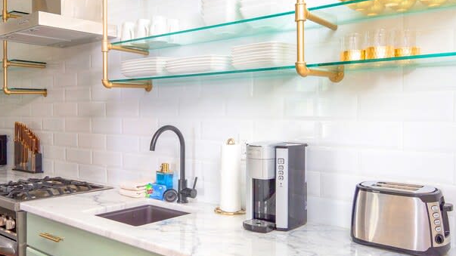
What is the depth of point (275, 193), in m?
1.783
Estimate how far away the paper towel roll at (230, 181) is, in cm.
204.7
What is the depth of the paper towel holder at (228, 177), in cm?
207.6
